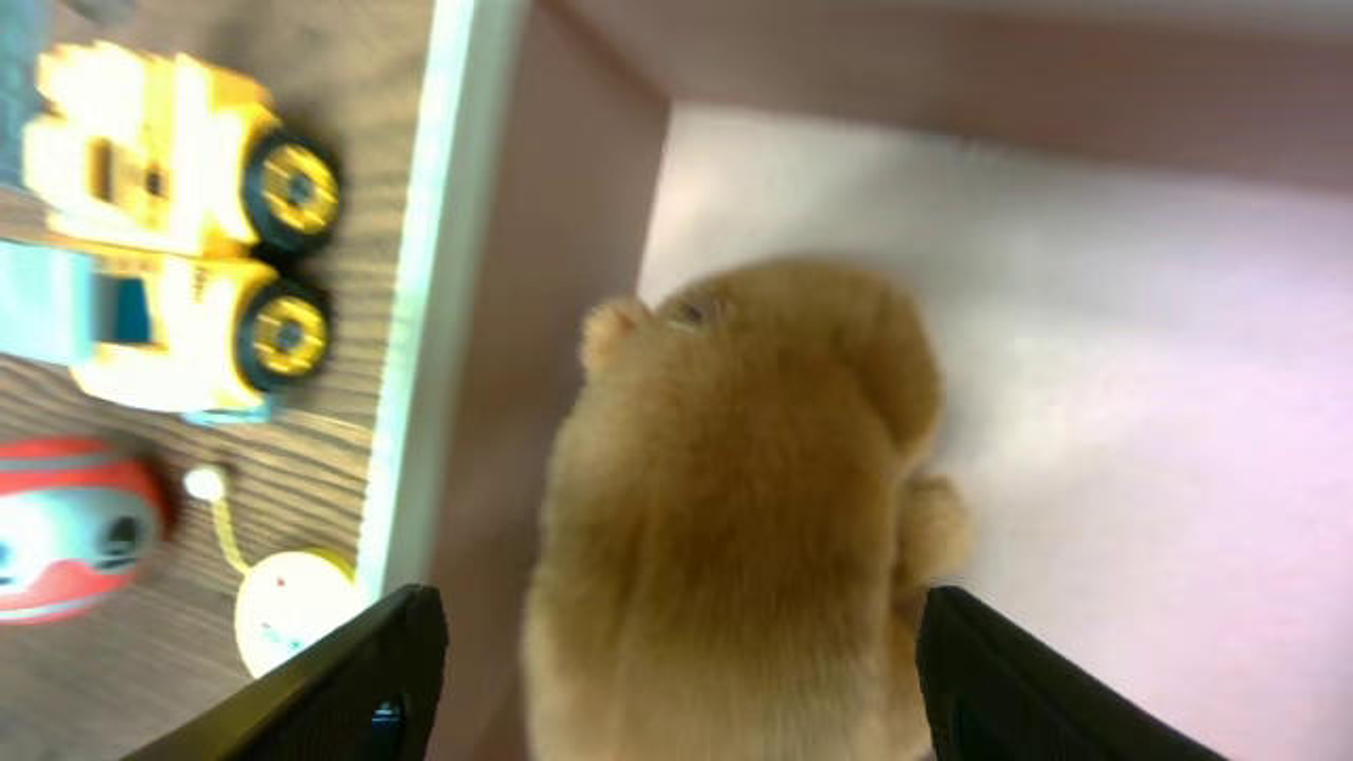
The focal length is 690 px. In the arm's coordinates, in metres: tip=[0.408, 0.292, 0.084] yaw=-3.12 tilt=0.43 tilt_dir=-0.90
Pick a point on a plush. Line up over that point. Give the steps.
Plush: pixel (738, 508)
Where the gripper would land: (678, 613)
Offset right in the picture ≈ 0.008 m
Offset up in the picture ≈ 0.016 m
Picture right, in the arm's axes = (cos(yaw), sin(yaw)) = (cos(-3.12), sin(-3.12)) = (-1.000, -0.022)
Picture up, in the arm's axes = (-sin(yaw), cos(yaw)) = (0.022, -1.000)
Move = offset right * picture right + offset up * picture up = 0.008 * (-1.000, -0.022) + 0.016 * (0.022, -1.000) = (-0.008, -0.016) m
Goal = tip + move = (0.408, 0.292) + (-0.008, -0.016) = (0.400, 0.276) m
Length of the move = sqrt((-0.008)^2 + (-0.016)^2) = 0.018 m
Lined up to begin with (within 0.02 m)? 0.018 < 0.02, so yes
